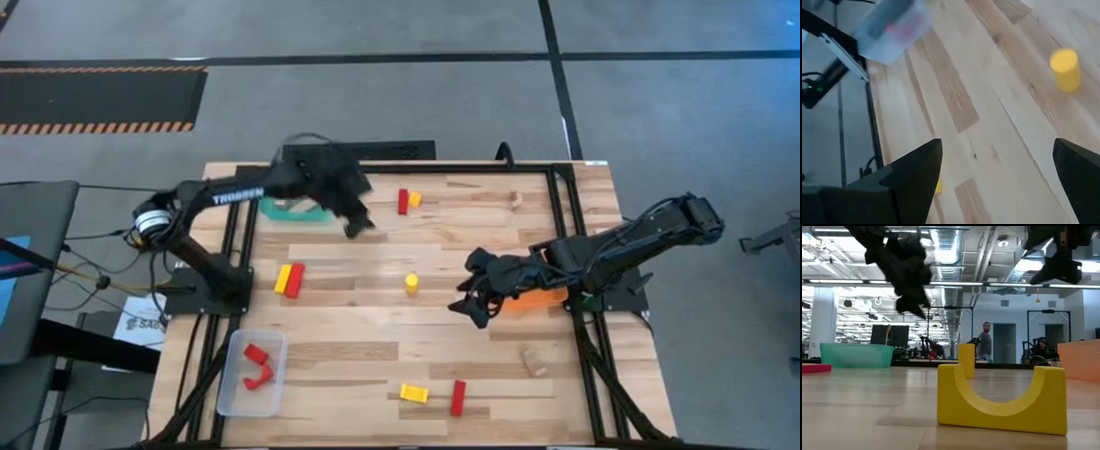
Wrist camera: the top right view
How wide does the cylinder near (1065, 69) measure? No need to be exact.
3 cm
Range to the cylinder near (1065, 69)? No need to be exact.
22 cm
